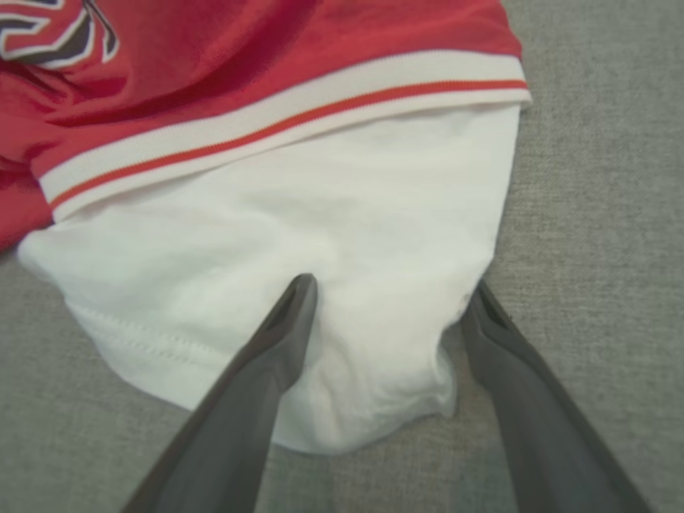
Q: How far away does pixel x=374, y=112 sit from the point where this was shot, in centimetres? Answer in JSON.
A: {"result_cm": 11.0}
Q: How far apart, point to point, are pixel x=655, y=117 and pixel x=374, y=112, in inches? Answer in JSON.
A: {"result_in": 3.4}
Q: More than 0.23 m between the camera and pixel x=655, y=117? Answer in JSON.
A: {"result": false}
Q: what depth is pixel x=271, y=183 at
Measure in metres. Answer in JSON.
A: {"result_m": 0.113}
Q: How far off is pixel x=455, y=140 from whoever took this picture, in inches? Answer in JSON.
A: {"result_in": 4.2}
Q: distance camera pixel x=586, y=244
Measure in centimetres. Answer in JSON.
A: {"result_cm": 8.9}
